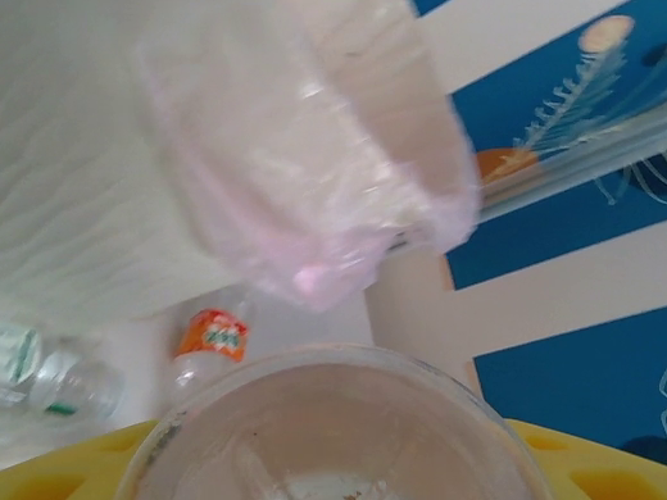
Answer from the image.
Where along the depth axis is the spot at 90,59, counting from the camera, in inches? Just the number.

6.8

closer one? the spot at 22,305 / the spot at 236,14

spot at 236,14

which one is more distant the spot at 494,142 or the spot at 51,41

spot at 494,142

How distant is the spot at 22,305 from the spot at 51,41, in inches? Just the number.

6.9

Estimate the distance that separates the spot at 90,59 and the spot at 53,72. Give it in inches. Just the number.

0.9

